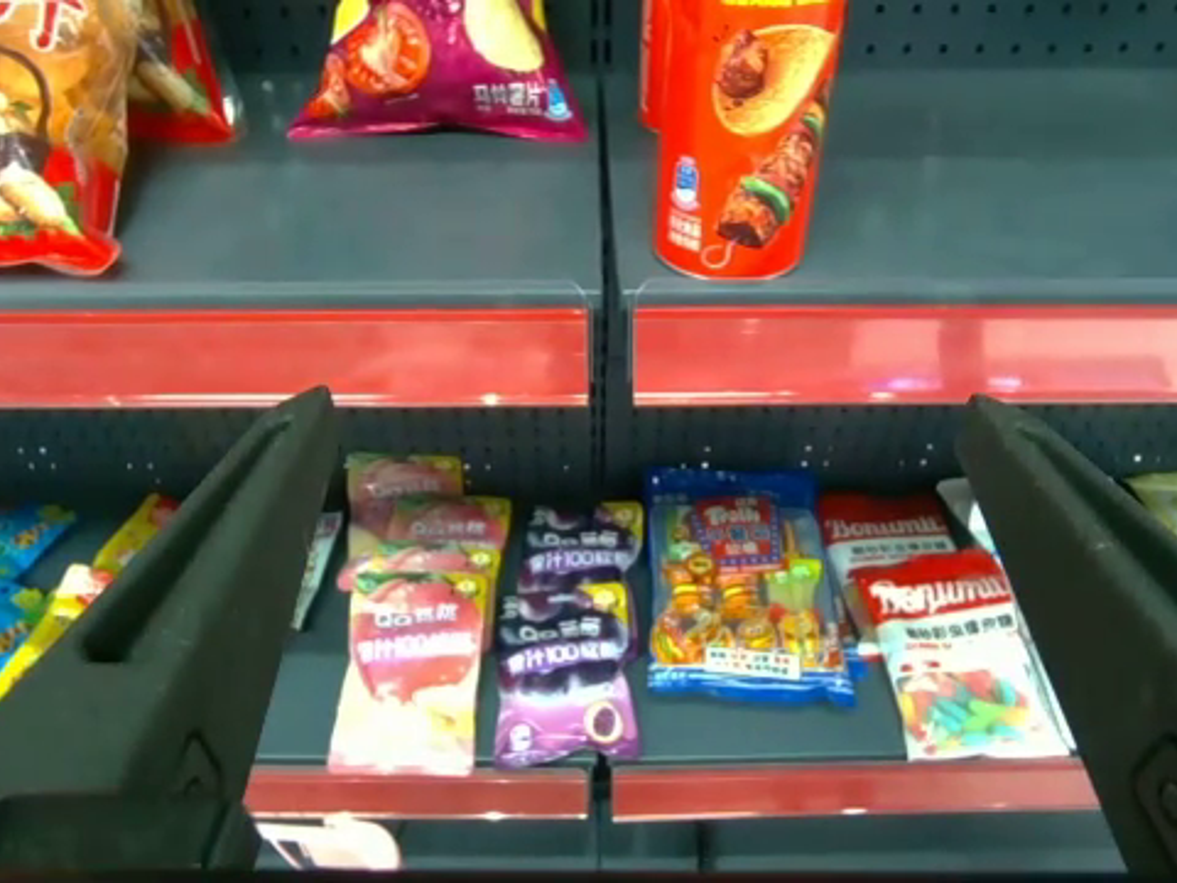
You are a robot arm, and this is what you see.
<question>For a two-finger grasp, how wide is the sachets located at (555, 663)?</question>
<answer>approximately 0.11 m</answer>
